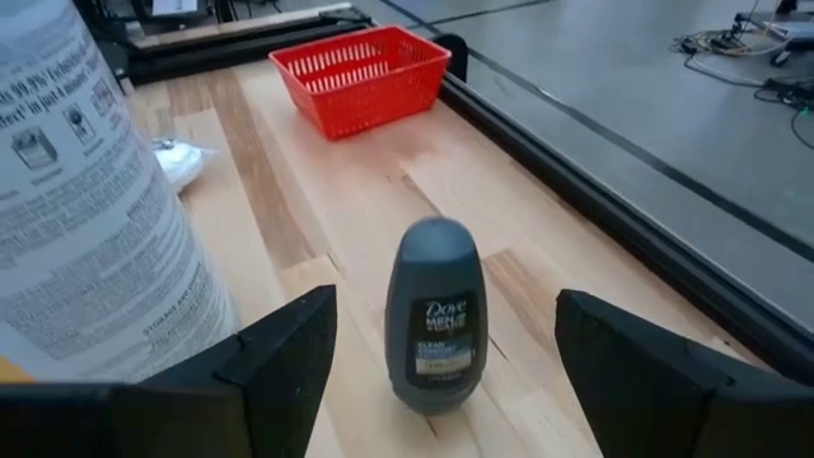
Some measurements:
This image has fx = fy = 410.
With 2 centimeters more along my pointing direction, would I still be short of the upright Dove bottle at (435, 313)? yes
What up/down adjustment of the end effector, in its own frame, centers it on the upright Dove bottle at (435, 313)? 2.9 centimeters down
